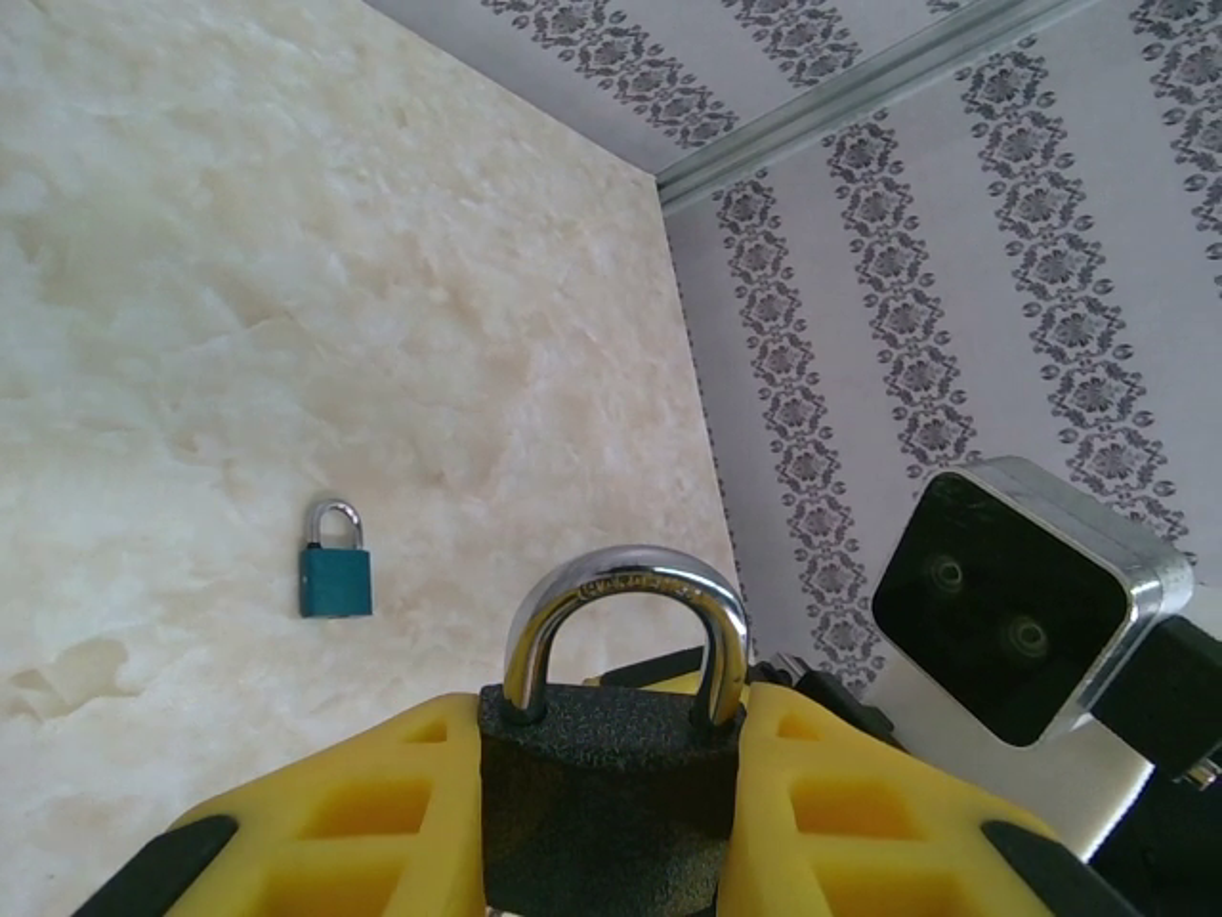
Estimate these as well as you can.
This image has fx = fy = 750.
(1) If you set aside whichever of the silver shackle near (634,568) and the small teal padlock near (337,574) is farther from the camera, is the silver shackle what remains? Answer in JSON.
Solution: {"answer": "yes"}
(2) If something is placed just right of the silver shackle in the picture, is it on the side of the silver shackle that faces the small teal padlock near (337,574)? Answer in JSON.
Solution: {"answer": "no"}
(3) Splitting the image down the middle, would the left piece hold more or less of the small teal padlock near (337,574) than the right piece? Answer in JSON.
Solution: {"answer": "more"}
